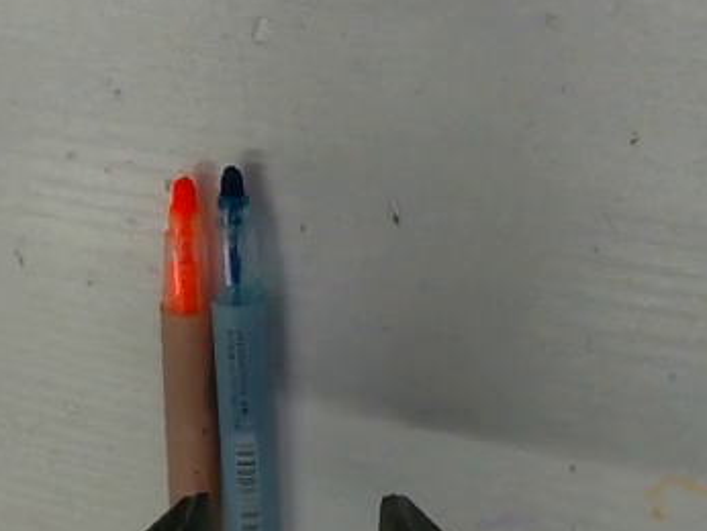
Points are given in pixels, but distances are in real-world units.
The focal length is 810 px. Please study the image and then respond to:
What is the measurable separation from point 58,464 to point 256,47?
11.0 cm

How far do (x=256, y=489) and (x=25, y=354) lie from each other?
0.061m

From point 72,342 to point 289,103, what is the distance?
0.238 ft

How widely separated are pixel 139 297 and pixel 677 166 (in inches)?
4.09

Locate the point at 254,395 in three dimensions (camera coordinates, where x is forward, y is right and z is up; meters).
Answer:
(0.158, -0.020, -0.026)

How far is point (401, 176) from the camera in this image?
0.482 feet

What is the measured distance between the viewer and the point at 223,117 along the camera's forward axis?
5.85 inches

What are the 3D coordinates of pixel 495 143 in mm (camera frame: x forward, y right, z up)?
(142, 24, 20)

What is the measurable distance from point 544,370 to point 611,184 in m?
0.037

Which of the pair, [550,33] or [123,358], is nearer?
[550,33]

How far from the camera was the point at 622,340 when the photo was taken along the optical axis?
0.494 ft

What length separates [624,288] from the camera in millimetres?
147

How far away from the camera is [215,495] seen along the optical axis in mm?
174

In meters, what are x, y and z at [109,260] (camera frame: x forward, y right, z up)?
(0.163, -0.050, 0.001)

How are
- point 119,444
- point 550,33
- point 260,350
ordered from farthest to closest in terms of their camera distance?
point 119,444 → point 260,350 → point 550,33

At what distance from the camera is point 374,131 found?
14.5 centimetres

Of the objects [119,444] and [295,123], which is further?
[119,444]

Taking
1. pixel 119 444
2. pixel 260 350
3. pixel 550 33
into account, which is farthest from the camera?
pixel 119 444

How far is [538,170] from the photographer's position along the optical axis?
14.3cm

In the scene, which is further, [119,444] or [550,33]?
[119,444]

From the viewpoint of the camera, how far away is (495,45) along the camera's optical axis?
13.7 cm

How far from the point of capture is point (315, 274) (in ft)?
0.513

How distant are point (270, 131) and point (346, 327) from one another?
0.133 feet
